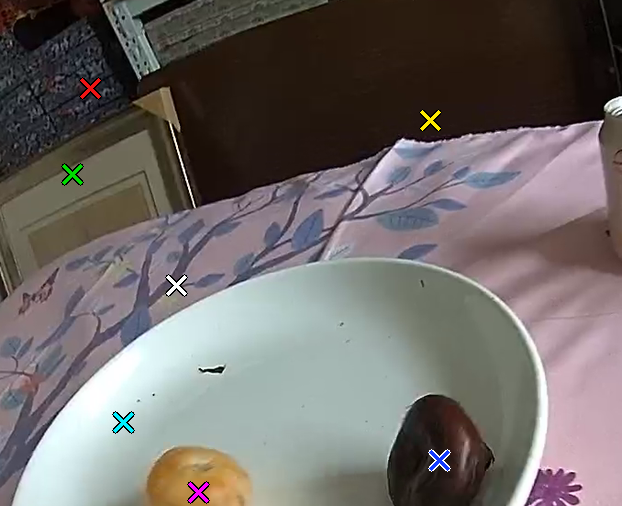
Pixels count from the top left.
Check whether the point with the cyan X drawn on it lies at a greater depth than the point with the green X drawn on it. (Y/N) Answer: N
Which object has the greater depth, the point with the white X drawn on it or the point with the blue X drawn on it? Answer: point with the white X drawn on it
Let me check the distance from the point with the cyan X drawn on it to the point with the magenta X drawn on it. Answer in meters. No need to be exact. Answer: 0.12
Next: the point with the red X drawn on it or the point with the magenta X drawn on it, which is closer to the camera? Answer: point with the magenta X drawn on it
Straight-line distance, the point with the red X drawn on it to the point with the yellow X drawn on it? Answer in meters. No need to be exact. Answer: 0.81
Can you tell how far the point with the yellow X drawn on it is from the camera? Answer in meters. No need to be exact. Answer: 1.05
